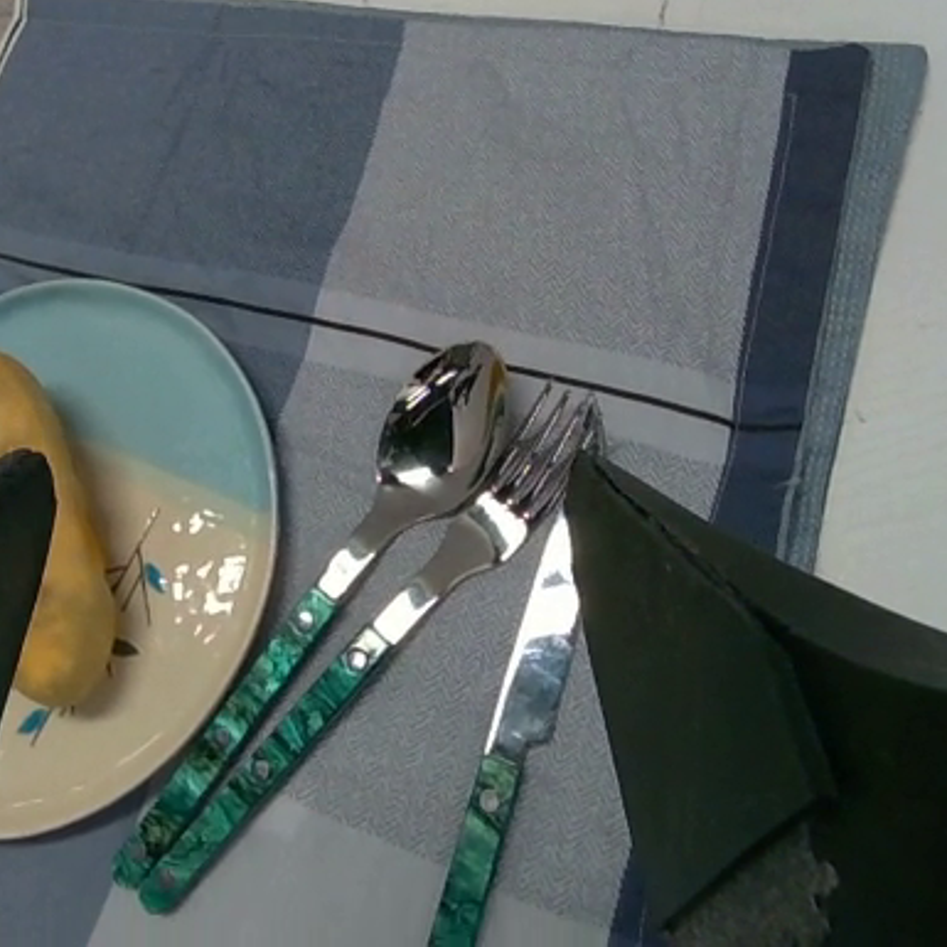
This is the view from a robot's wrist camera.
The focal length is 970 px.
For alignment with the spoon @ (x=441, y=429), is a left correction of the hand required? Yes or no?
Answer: no
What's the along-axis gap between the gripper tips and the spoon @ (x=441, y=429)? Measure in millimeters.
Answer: 104 millimeters
